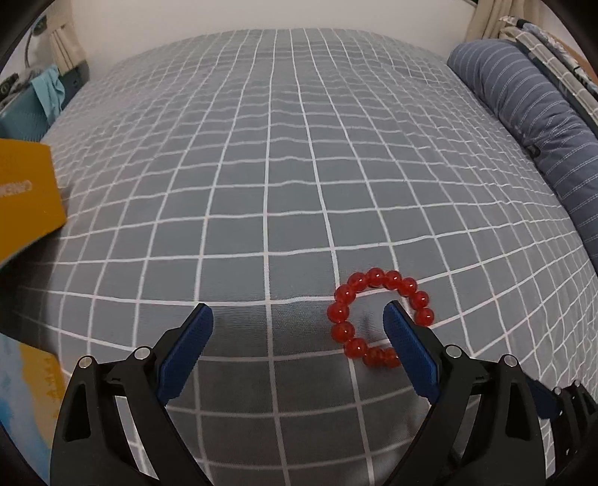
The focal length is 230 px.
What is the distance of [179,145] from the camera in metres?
0.242

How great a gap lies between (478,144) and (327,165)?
34.6 cm

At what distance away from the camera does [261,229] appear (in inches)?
6.97

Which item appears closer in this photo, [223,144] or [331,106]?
[223,144]

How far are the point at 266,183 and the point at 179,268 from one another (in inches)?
4.26

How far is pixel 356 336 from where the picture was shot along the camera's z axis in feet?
0.444

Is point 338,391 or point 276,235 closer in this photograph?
point 338,391

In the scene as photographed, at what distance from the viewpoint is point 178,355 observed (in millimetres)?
72

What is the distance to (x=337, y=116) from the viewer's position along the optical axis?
289 millimetres

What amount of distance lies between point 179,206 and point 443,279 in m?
0.236

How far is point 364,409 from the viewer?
0.355ft

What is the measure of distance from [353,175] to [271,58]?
18.55 inches

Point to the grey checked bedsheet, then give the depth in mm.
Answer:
(284, 168), 218 mm

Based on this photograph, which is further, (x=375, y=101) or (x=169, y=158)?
(x=375, y=101)

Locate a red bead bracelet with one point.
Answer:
(350,295)

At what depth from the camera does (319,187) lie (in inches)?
8.11

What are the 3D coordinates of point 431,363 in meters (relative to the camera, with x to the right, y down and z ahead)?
(0.048, 0.042, 0.063)

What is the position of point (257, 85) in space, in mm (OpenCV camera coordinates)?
(-72, -293, 343)

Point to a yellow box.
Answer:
[26, 194]

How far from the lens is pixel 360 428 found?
3.96 inches

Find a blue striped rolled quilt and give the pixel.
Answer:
(535, 123)
